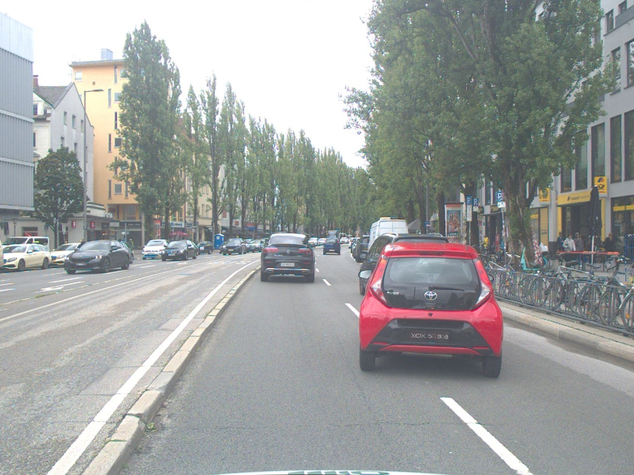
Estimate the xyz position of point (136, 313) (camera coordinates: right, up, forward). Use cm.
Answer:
(-336, -135, 1188)

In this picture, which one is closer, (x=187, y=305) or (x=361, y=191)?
(x=187, y=305)

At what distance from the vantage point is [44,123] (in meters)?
72.3

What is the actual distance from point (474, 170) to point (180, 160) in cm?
5210

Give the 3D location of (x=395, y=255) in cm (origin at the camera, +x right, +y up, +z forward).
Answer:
(89, -19, 735)

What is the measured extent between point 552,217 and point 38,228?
5569 cm

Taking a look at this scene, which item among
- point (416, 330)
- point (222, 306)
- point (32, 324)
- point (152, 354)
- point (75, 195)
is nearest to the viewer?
point (416, 330)

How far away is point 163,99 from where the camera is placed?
241ft

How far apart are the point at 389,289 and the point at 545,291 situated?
7.09 meters

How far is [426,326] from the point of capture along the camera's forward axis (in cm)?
701

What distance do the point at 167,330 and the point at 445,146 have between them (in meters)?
23.4

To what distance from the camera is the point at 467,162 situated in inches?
1169

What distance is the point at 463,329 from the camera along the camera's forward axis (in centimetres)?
697

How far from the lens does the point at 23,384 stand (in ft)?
20.1

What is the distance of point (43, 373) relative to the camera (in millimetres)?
6657

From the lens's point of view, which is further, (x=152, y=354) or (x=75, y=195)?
(x=75, y=195)

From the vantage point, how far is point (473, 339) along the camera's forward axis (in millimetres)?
6929

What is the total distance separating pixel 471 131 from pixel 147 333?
20.3 metres

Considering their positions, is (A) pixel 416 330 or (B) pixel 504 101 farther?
(B) pixel 504 101

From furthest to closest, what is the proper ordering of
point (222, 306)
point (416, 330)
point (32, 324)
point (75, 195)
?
point (75, 195) > point (222, 306) > point (32, 324) > point (416, 330)

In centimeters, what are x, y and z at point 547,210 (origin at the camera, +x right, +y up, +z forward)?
(1623, 183, 4540)

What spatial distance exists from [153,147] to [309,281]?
180ft

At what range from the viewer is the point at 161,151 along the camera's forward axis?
73413 millimetres
